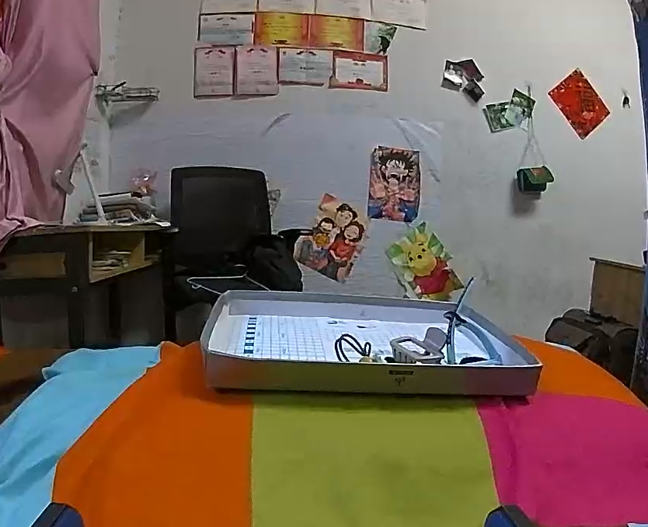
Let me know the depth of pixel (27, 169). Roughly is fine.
137 cm

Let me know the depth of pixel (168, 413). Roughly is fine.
40 cm

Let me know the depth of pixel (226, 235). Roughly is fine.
202 cm

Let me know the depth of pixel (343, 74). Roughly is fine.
231 cm

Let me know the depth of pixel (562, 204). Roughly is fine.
243 cm

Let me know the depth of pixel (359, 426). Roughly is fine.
41 cm

